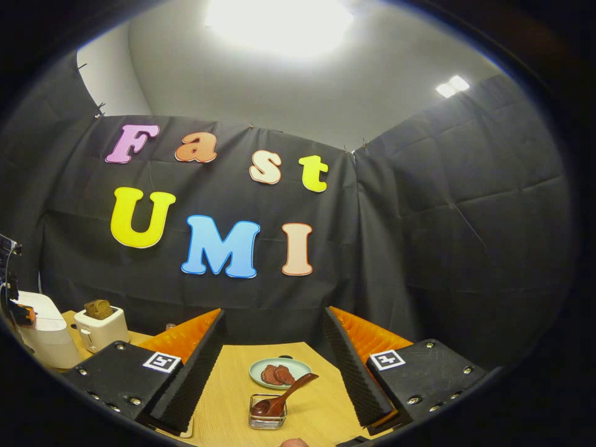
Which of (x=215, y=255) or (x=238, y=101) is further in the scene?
(x=238, y=101)

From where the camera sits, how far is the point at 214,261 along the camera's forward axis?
853 mm

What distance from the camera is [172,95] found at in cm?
195.3

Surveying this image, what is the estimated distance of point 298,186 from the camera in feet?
3.85

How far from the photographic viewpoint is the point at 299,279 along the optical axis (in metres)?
0.99

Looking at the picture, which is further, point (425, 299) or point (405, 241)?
point (405, 241)

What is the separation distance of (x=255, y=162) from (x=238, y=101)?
75.29 inches

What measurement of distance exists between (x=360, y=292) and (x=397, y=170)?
0.82 metres

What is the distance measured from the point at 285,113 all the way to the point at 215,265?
2.38 meters

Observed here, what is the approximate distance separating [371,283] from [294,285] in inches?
15.67

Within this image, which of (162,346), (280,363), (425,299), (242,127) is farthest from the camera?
(242,127)

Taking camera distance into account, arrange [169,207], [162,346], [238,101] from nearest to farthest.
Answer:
[162,346] → [169,207] → [238,101]

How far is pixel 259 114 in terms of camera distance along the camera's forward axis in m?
2.37

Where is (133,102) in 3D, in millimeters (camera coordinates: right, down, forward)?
(-2441, -2202, 1685)

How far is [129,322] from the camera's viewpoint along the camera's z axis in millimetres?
566

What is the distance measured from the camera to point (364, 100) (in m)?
1.82

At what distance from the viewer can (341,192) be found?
4.222 feet

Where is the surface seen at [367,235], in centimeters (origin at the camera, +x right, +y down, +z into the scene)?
(40.0, 7.6, 108.9)

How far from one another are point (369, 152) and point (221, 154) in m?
1.04

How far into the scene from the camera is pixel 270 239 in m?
1.00

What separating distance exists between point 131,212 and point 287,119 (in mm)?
2387

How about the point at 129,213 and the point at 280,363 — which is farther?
the point at 129,213

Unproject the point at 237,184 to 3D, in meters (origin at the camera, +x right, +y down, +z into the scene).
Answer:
(-0.319, -0.237, 1.017)
